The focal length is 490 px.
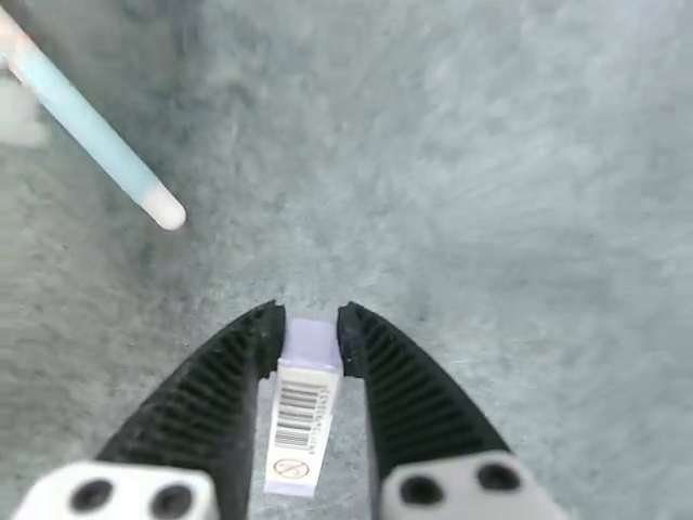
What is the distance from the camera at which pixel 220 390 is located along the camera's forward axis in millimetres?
99

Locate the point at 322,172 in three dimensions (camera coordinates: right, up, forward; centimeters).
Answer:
(-0.7, 3.3, 19.2)

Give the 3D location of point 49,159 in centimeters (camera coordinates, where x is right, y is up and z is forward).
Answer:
(-10.9, 3.6, 18.5)

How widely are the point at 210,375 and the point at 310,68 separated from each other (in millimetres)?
124

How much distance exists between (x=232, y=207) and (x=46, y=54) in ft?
0.274

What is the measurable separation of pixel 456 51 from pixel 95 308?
6.82 inches

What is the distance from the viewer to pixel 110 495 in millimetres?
73

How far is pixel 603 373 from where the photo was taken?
221 mm

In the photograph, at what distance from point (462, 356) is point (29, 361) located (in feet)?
0.599

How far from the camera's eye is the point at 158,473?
0.075 meters

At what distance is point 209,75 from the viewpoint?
18.1 centimetres

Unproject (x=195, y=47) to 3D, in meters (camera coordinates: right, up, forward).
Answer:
(-0.052, 0.076, 0.178)

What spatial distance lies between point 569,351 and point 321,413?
0.136 m

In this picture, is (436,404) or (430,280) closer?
(436,404)

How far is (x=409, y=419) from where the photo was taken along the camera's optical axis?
93 millimetres

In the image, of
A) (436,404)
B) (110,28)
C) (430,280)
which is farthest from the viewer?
(430,280)

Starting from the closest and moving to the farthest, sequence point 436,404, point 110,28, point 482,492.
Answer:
point 482,492 < point 436,404 < point 110,28

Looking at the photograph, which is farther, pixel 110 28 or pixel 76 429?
pixel 76 429

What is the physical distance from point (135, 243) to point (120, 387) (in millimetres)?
64

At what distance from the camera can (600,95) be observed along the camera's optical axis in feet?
0.627

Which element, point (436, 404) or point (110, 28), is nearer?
point (436, 404)

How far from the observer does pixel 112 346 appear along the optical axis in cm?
20.4

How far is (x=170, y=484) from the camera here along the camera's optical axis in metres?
0.074
